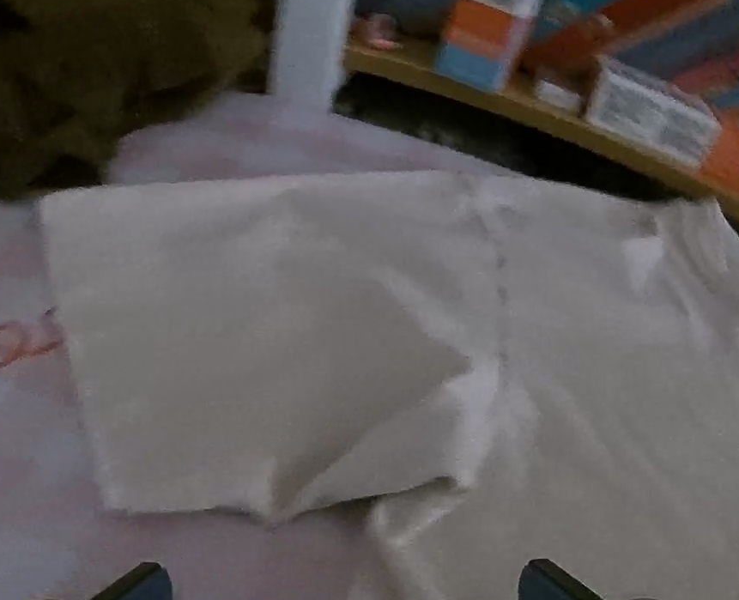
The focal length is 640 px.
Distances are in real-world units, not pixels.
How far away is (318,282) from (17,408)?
0.431 ft

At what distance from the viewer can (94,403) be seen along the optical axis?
20.1cm

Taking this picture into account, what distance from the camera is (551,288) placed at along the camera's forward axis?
0.299 metres

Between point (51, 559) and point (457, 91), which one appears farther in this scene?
point (457, 91)

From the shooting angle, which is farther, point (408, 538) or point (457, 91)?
point (457, 91)

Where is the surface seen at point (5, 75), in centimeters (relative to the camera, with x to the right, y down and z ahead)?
(-16.3, -11.0, 24.9)

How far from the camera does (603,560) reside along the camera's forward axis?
0.192 metres

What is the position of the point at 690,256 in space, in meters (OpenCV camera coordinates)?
(0.193, -0.033, 0.355)

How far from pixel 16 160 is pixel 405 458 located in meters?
0.221

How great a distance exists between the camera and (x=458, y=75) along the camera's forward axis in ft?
1.294

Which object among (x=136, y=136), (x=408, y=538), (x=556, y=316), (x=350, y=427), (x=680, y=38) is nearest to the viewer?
(x=408, y=538)

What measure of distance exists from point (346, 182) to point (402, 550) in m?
0.206

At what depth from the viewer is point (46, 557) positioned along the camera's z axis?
0.510ft

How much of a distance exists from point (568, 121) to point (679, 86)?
0.352ft

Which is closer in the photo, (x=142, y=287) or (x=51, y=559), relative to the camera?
(x=51, y=559)

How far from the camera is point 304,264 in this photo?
278 mm

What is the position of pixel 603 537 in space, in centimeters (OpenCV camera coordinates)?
(8.1, 7.9, 19.9)

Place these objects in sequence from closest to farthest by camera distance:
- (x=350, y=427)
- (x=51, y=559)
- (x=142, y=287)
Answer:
(x=51, y=559), (x=350, y=427), (x=142, y=287)

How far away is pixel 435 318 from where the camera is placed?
268mm

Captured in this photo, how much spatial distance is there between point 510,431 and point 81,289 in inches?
6.89

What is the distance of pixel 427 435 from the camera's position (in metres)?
0.217

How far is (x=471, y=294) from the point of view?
0.930ft

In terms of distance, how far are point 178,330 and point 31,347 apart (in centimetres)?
5.7
